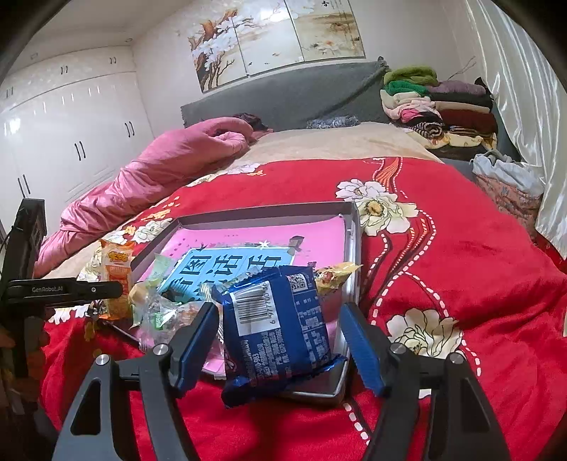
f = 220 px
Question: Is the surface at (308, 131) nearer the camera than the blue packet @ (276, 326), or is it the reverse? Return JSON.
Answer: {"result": "blue packet @ (276, 326)"}

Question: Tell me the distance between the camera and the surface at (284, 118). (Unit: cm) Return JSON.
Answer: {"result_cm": 175.0}

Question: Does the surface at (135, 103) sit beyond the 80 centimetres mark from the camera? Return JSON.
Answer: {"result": true}

